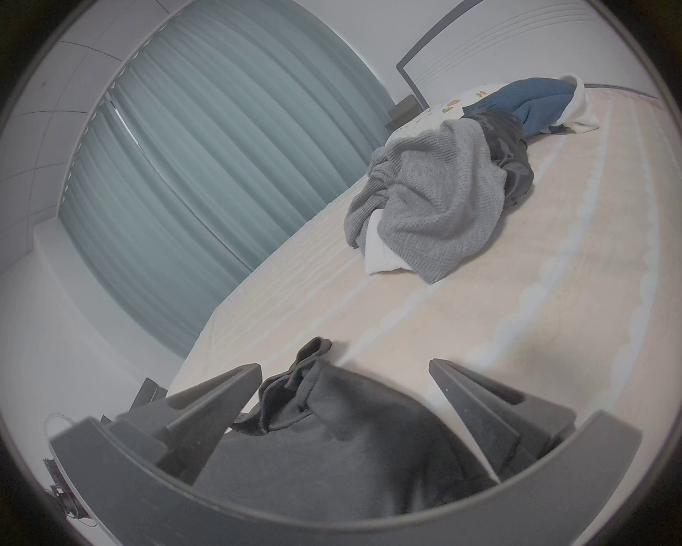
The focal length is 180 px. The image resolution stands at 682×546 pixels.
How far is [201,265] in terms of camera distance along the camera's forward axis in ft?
4.281

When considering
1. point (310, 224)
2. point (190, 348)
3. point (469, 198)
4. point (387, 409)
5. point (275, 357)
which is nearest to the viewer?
point (387, 409)

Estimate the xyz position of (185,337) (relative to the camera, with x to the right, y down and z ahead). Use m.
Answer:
(-1.677, 0.689, 1.565)

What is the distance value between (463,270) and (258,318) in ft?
1.307

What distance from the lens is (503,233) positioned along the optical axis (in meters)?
0.136

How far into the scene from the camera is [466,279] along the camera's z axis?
0.136 metres

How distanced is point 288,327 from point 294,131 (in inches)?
52.06

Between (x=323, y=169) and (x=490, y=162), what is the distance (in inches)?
49.35

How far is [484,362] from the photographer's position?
0.284ft

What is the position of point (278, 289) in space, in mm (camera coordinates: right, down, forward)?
(-157, 41, 448)

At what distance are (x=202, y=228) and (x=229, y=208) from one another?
28.2 centimetres

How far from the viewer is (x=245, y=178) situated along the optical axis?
3.661ft

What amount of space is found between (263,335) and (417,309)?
276 millimetres

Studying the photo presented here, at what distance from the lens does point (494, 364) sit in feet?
0.267

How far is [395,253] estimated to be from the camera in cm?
17.8

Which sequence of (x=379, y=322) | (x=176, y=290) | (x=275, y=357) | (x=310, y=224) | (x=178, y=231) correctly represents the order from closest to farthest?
(x=379, y=322) < (x=275, y=357) < (x=310, y=224) < (x=178, y=231) < (x=176, y=290)

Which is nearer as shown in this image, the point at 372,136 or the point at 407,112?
the point at 407,112

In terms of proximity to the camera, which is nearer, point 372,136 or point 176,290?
point 372,136

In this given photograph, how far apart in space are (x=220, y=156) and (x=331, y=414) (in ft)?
5.027

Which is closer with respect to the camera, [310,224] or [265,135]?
[310,224]

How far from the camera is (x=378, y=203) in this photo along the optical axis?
24.5cm

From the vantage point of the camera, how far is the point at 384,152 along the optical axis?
20.3 cm

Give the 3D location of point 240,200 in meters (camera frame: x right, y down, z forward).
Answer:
(-0.722, -0.526, 1.172)
